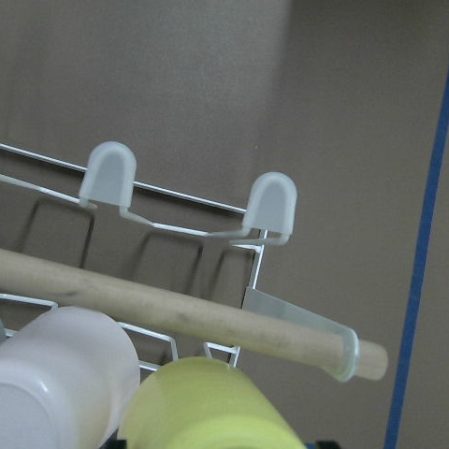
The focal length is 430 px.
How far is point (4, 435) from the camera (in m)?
0.162
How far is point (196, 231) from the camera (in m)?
0.331
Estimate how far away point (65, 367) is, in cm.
17.6
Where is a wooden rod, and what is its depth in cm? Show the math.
Location: (129, 301)
Edges: (107, 314), (116, 277)
Size in the image = √((116 − 107)² + (314 − 277)²) = 38 px
Actual size ≈ 1.3 cm
Distance = focal length × actual size / size in the image = 430 × 1.3 / 38 = 14.7 cm
